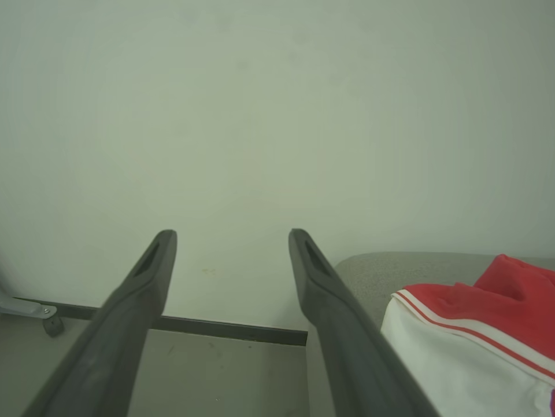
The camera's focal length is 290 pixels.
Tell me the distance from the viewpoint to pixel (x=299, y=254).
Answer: 0.096 metres
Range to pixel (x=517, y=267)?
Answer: 0.234 metres
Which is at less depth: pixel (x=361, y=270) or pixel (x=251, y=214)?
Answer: pixel (x=361, y=270)
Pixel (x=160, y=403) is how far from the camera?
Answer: 0.543 metres
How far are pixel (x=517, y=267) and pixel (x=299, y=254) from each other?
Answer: 0.228 metres
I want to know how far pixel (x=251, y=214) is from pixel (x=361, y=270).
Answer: 0.228 metres
